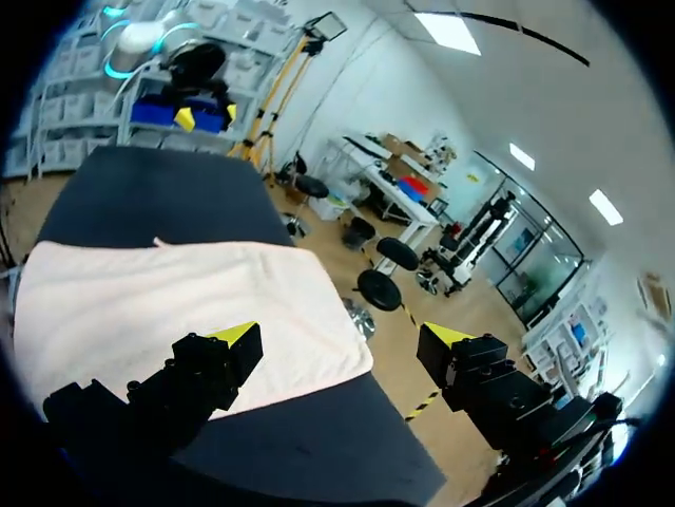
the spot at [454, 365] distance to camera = 6.8 cm
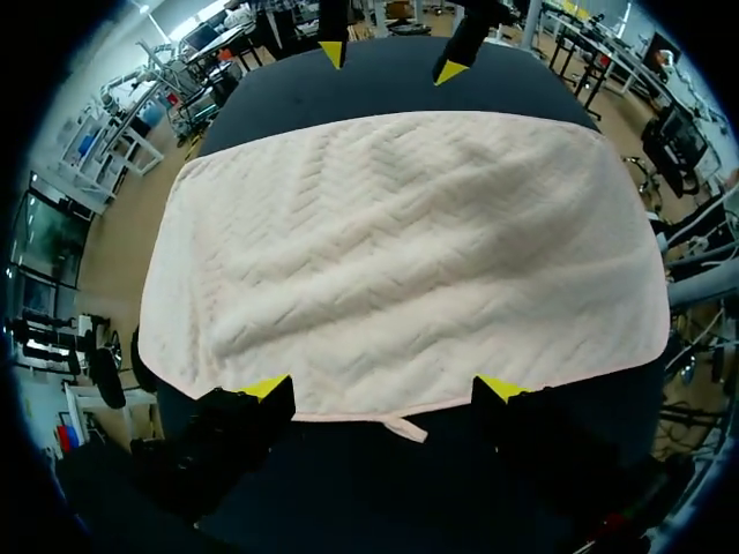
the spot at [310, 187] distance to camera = 21.8 cm
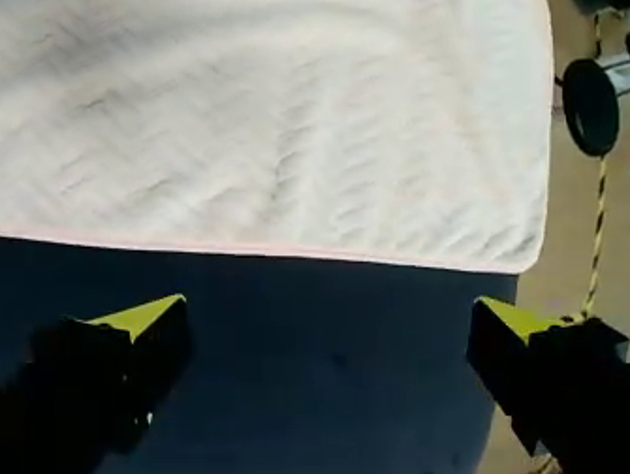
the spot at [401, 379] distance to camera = 33.1 cm
